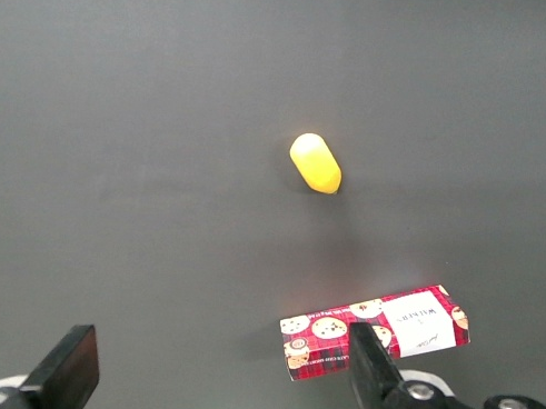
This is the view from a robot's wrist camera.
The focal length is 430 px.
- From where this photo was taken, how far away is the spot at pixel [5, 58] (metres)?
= 0.526
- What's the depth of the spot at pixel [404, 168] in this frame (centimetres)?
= 59.1
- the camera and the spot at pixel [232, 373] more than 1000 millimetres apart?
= nope
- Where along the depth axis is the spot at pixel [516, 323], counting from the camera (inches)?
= 25.9
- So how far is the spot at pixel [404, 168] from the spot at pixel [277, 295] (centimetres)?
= 25.0
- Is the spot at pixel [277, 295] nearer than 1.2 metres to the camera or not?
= yep
